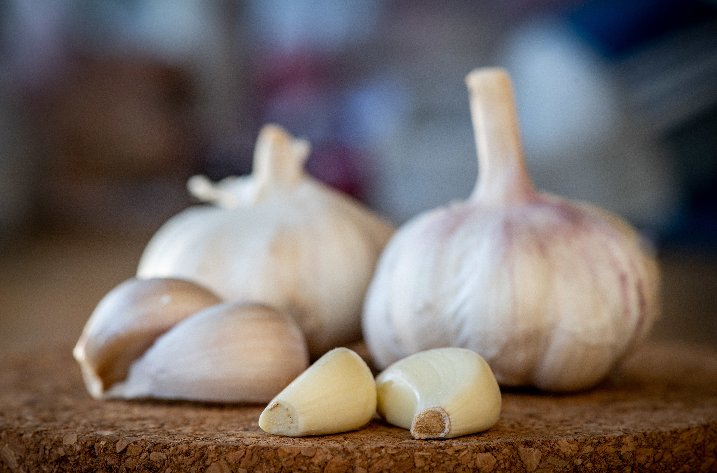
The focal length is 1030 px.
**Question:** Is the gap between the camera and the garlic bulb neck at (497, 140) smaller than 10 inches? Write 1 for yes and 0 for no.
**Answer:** 1

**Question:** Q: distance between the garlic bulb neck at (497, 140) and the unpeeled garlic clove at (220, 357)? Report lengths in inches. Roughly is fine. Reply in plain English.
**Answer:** distance from the garlic bulb neck at (497, 140) to the unpeeled garlic clove at (220, 357) is roughly 3 inches

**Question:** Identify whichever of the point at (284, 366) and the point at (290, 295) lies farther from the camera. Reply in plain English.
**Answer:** From the camera's viewpoint, the farther of the point at (284, 366) and the point at (290, 295) is the point at (290, 295).

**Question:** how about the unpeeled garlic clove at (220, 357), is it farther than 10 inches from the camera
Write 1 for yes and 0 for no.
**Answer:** 0

